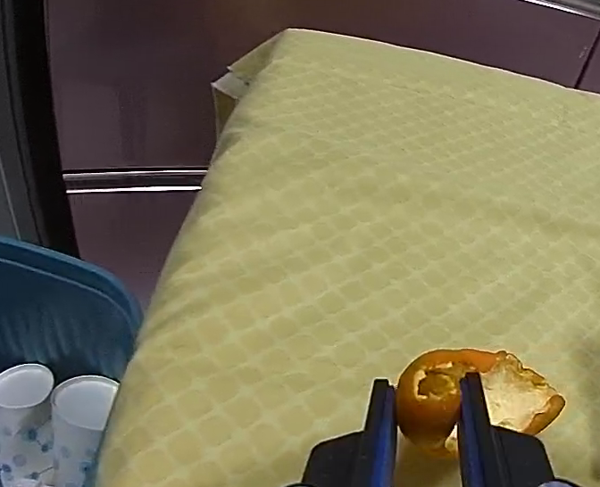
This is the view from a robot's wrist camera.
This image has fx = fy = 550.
Q1. Guess how far the point at (99, 230) is from the lens. Give it in metres.
A1. 0.771 m

Q2. what is distance of the point at (104, 129) to the camera
Give it in metres.
A2. 0.672 m

Q3. Which one is farther, camera-wise: the point at (290, 103) or the point at (591, 77)?
A3. the point at (591, 77)

Q4. Distance to the point at (399, 273) exceeds distance to the point at (593, 477) by how much in metres?
A4. 0.069 m

Q5. How far is the point at (89, 110) from me, looking through this camera in metres?
A5. 0.649 m

Q6. Now find how far the point at (399, 273) is from the point at (104, 129). Give it in metres.
A6. 0.549 m

Q7. Based on this photo, what's the distance between the point at (89, 110) and the point at (593, 477) in metres?
A7. 0.660 m

